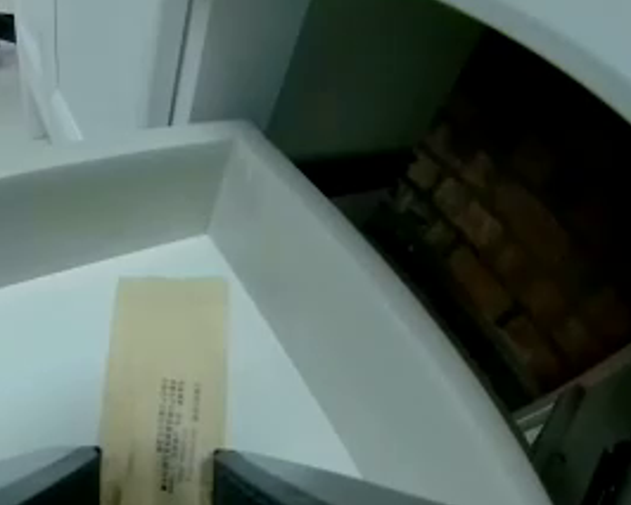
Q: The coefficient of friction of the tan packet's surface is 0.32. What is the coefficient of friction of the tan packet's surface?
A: 0.32
Q: Please compute the straight-line distance between the packet seen at (164,390) and the surface at (342,271). In m, please. Just the number.
A: 0.08
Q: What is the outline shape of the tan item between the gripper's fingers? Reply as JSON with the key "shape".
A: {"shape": "rectangle"}
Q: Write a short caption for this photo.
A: Gripper over a tan packet in a white drawer
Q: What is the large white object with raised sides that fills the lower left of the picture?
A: It looks like an open white drawer or tray.
